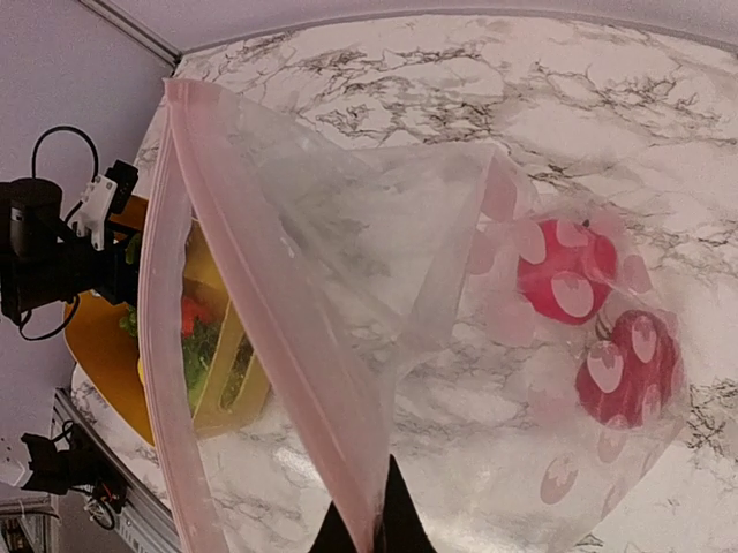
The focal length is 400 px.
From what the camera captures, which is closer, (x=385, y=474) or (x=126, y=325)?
(x=385, y=474)

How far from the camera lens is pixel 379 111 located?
410mm

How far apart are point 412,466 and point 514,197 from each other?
0.250 metres

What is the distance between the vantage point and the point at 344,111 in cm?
43.2

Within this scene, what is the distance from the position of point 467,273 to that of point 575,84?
0.219m

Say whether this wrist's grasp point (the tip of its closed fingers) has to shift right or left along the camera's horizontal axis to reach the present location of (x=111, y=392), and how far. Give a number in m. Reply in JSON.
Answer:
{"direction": "left", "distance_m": 0.281}

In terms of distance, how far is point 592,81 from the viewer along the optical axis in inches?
12.25

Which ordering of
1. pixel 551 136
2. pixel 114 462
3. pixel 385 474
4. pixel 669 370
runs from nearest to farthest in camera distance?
pixel 385 474 < pixel 669 370 < pixel 551 136 < pixel 114 462

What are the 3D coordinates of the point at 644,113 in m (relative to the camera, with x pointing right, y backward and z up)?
(0.264, -0.284, 0.149)

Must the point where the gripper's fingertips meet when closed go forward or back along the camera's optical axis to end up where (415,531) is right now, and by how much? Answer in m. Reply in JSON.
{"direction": "back", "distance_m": 0.032}

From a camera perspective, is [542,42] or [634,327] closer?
[634,327]

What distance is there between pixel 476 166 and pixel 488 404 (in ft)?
0.694

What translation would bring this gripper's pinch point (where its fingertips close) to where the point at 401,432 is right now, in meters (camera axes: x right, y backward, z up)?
(0.036, -0.233, -0.087)

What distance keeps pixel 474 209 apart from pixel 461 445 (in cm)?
20.5

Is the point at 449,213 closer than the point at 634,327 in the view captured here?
No

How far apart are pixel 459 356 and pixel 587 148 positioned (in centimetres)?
21.9

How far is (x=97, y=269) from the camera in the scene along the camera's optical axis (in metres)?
0.357

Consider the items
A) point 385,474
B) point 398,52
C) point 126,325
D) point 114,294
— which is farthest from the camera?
point 126,325

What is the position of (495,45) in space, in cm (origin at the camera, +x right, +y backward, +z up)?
(14.7, -36.5, 24.6)

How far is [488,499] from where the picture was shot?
282 mm

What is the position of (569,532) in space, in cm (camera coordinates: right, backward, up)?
(17.1, -24.6, -21.2)

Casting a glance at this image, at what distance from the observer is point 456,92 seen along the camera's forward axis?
374 millimetres

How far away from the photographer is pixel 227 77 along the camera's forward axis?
55.5 centimetres

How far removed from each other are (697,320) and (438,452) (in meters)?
0.244

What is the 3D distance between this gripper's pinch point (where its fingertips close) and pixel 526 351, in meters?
0.243

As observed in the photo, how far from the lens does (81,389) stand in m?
0.579

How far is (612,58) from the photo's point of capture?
0.997 feet
